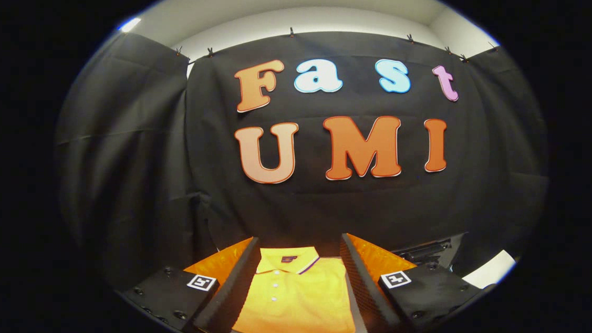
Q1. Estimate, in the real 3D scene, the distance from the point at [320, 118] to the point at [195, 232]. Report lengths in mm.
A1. The actual distance between the point at [320, 118] and the point at [195, 232] is close to 906 mm.

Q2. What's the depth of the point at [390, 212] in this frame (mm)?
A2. Looking through the camera, the point at [390, 212] is about 725 mm away.

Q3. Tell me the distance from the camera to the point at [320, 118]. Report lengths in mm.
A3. The point at [320, 118] lies at roughly 727 mm from the camera.

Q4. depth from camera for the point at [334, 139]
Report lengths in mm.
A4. From the look of it, the point at [334, 139] is 721 mm from the camera.

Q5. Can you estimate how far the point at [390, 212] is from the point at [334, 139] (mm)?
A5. The distance of the point at [334, 139] from the point at [390, 212] is about 504 mm.

